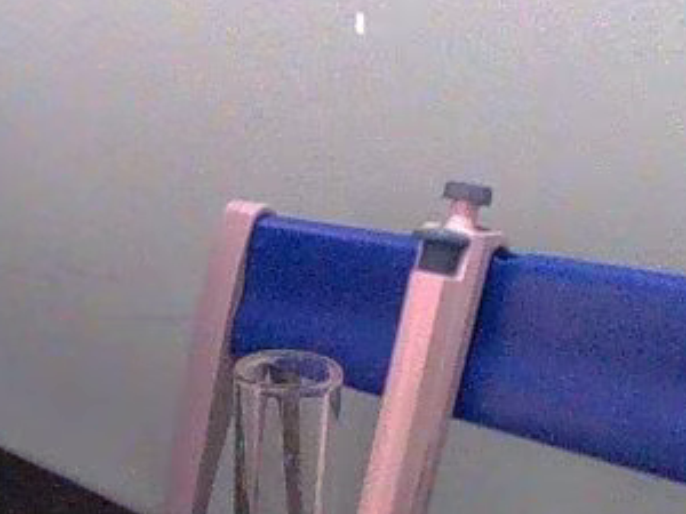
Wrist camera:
Give the depth of the surface at [447, 378] relative to the camera. I need it in mm. Format: JSON
=> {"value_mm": 339}
Give the depth of the surface at [472, 26] relative to the camera. I need it in mm. Format: JSON
=> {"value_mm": 467}
Give the depth of the surface at [684, 375] relative to the camera. I need it in mm. Format: JSON
=> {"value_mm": 310}
Give the depth of the surface at [104, 499] relative to the camera. I need it in mm. Format: JSON
=> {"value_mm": 692}
